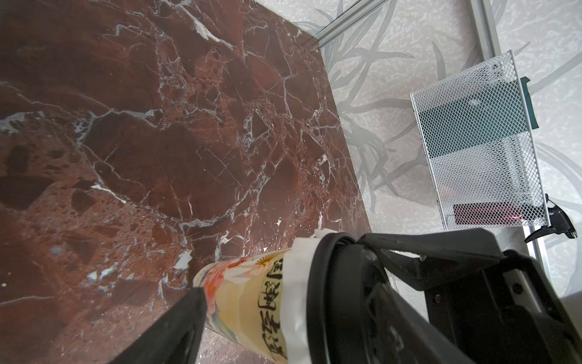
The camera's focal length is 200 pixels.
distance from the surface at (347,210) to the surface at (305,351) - 49 cm
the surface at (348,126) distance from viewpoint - 71 cm
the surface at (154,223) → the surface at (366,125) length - 65 cm
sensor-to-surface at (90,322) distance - 16 cm
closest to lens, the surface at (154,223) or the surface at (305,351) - The surface at (305,351)
